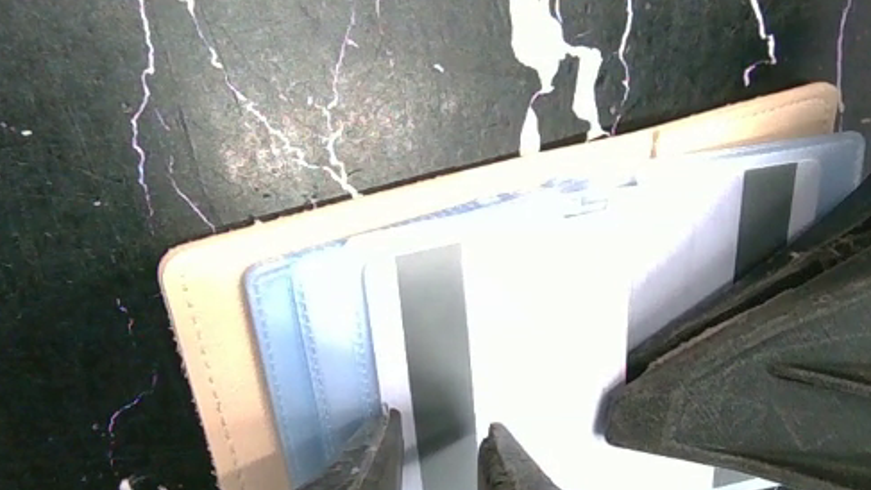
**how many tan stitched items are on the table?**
There is one tan stitched item.

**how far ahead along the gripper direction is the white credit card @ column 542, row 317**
21 millimetres

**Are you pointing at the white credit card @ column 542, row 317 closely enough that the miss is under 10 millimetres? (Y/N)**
N

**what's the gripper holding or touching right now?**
Its dark fingers are over the white cards with dark stripes, but it's not clear whether they're gripping one.

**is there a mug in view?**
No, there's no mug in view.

